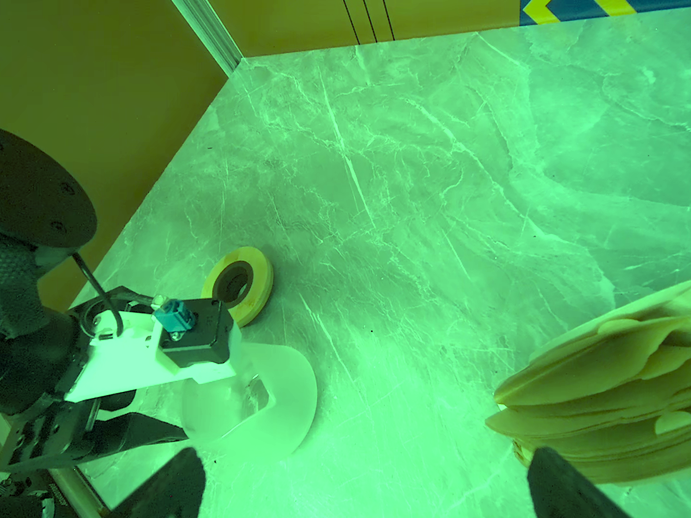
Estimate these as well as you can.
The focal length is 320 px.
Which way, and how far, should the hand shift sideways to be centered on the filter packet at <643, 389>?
right by 14.3 cm
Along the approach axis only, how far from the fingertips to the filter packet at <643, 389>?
approximately 6.2 cm
